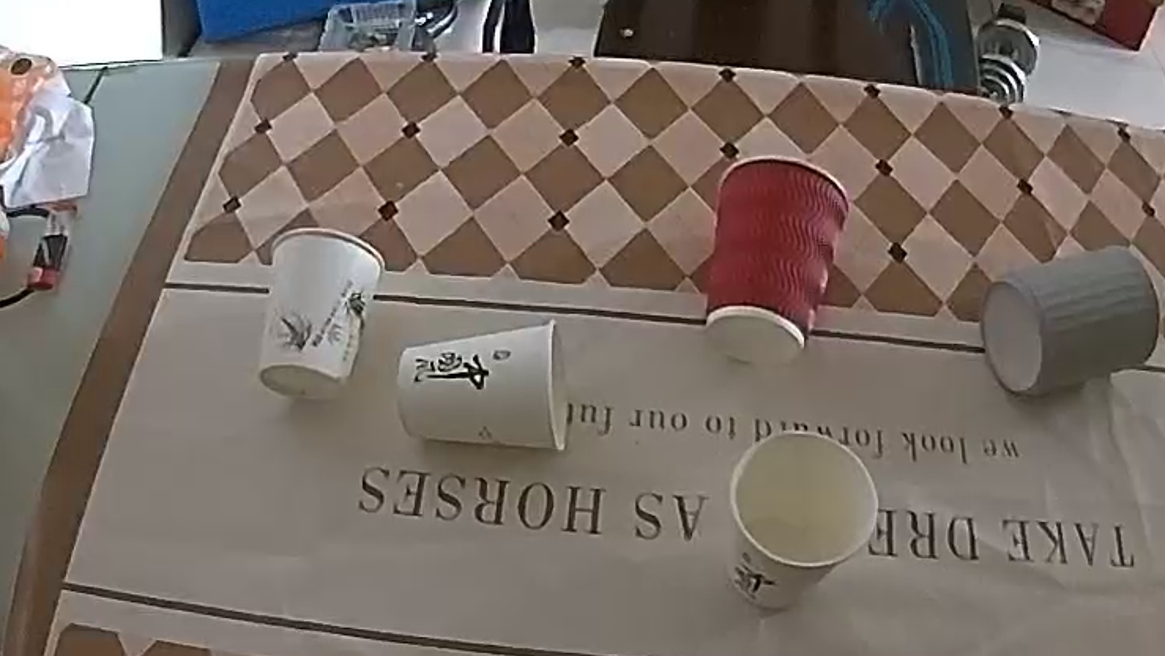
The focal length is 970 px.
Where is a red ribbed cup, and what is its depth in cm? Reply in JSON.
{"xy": [784, 213], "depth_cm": 56.7}
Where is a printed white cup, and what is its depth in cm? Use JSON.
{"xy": [320, 272], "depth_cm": 57.4}
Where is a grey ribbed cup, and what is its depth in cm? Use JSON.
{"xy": [1072, 320], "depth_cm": 51.8}
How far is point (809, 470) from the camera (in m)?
0.474
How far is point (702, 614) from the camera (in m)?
0.518
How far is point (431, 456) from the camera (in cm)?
57.8
